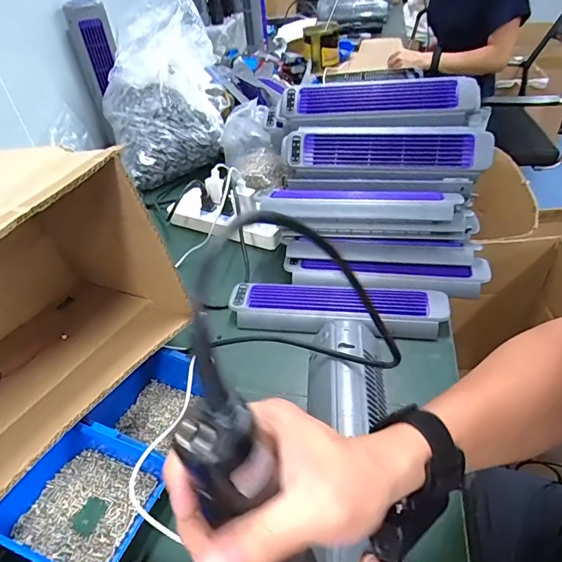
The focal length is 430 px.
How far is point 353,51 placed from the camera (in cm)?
170.5

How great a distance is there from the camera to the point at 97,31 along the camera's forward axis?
0.980 meters

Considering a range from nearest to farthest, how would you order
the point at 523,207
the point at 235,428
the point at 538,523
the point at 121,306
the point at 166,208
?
the point at 235,428, the point at 538,523, the point at 121,306, the point at 166,208, the point at 523,207

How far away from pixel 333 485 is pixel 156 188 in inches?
33.75

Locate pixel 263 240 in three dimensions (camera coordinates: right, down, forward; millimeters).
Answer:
(-30, -70, 749)

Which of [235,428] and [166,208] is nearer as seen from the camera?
[235,428]

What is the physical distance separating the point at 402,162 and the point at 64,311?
0.564 metres

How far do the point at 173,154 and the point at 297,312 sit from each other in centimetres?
51.5

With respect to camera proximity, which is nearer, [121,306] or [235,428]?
[235,428]

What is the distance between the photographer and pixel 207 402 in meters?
0.185

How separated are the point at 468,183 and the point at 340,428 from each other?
0.428m

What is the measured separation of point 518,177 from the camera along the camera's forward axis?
139.9 cm

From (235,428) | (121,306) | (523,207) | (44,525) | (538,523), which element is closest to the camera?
(235,428)

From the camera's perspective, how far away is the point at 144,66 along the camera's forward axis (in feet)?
3.071

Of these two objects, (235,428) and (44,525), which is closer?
(235,428)

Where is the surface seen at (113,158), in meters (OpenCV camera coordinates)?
(-0.159, -0.116, 0.415)

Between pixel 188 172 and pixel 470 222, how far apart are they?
0.617m

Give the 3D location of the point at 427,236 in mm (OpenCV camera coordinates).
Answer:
(219, -65, 639)

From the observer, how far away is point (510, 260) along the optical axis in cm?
113.5

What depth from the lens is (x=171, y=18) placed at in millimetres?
892

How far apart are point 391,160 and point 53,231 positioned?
52.3 centimetres

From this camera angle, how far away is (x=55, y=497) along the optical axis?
0.417 m

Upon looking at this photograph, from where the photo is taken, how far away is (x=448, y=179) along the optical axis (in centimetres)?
64.8
